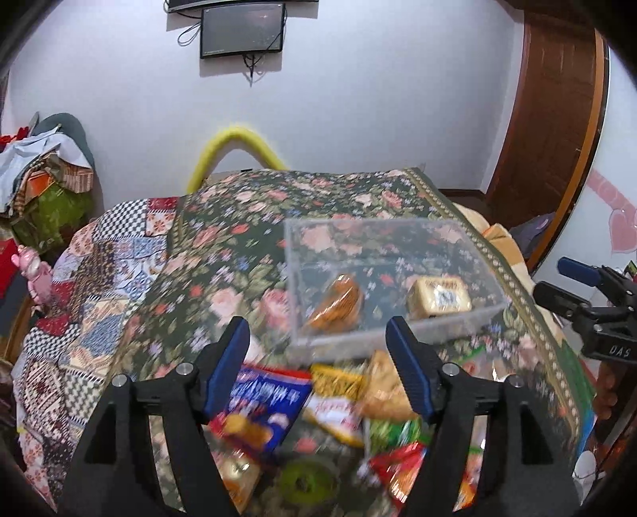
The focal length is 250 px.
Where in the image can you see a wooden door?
[557,99]

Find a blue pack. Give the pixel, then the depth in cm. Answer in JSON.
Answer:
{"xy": [262, 402], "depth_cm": 18.5}

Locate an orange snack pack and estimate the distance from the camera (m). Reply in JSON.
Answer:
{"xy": [339, 304], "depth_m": 0.243}

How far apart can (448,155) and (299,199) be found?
1692 mm

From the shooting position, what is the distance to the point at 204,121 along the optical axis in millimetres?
1034

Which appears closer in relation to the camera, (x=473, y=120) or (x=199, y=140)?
(x=199, y=140)

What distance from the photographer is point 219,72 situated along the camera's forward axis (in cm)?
88.1

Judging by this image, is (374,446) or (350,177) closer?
(374,446)

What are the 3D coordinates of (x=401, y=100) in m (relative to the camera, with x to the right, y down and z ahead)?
(0.517, -0.980, 1.237)

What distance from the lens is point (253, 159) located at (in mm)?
1273

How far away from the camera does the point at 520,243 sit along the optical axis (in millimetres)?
1286

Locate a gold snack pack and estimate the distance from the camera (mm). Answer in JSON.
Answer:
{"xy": [440, 298], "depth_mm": 267}

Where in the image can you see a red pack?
[402,465]

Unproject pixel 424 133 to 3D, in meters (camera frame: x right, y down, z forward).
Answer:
(0.736, -0.865, 1.445)

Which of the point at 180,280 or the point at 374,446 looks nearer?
the point at 374,446

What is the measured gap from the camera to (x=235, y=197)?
1.595 feet

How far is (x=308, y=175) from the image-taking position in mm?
701

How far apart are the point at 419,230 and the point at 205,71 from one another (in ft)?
4.074

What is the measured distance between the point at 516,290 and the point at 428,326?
252mm

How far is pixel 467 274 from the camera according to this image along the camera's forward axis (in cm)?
29.7

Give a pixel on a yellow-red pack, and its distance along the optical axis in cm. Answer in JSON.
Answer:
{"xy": [337, 397], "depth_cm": 20.1}

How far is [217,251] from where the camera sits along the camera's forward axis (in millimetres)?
353

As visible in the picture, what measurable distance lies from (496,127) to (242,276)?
237.3 centimetres
